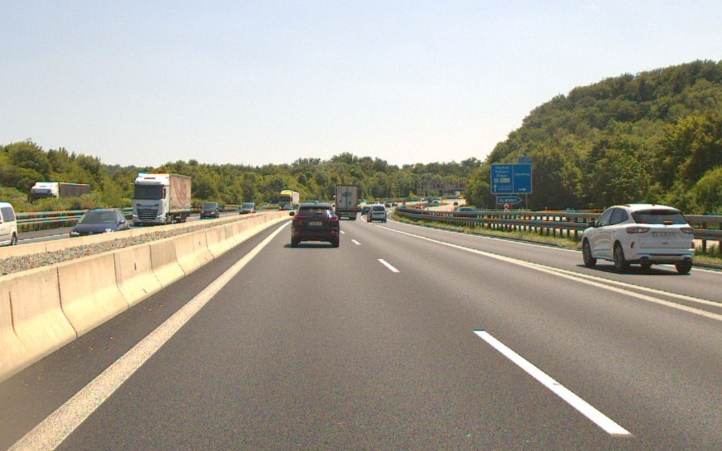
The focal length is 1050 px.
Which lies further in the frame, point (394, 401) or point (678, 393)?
point (678, 393)

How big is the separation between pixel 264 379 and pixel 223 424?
2027 mm

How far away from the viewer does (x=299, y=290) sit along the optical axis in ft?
63.8

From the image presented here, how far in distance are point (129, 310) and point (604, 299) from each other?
803 cm

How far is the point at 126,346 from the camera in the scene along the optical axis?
37.9 ft

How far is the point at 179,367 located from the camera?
997cm

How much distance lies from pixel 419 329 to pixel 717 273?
15325 mm

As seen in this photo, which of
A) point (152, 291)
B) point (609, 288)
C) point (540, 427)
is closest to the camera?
point (540, 427)

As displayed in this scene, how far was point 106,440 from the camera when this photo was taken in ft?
23.0

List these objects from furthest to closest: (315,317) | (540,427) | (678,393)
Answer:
1. (315,317)
2. (678,393)
3. (540,427)

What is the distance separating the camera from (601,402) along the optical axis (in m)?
8.55

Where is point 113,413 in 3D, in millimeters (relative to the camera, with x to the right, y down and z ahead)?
(-1867, 1351, 7894)

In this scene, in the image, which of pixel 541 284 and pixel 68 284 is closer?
pixel 68 284

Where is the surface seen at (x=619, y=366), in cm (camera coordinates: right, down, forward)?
(255, 132, 1047)

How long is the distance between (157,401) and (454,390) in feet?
8.29

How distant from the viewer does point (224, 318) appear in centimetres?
1448

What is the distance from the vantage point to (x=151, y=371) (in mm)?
9729

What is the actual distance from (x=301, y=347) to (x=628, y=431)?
16.2ft

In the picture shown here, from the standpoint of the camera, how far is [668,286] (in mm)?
21489

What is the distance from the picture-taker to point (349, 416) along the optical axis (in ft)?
25.7

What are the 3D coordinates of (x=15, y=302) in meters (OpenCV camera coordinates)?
(-3.31, 0.70, 9.99)

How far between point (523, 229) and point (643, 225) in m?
32.4

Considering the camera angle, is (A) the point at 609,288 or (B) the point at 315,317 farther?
(A) the point at 609,288
